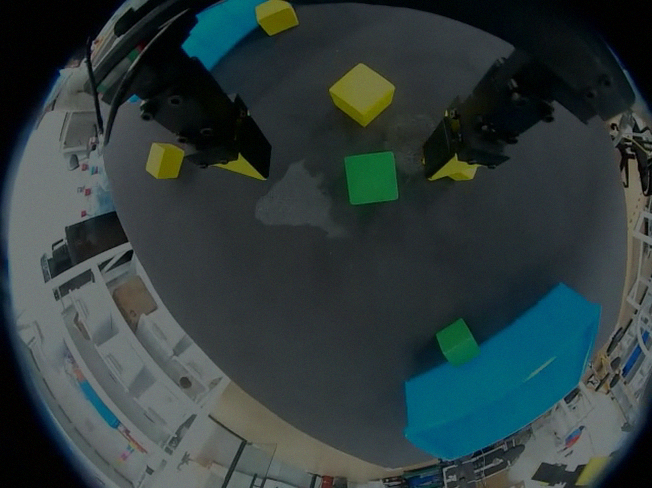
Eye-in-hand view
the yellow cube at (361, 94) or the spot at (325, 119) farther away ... spot at (325, 119)
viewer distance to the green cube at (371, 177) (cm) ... 11.8
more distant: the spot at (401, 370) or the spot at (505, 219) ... spot at (401, 370)
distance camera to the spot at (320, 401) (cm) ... 22.7
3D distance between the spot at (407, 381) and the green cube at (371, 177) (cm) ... 21.1
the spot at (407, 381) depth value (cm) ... 19.8
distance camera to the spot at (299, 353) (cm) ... 20.3
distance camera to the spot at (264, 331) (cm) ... 19.9
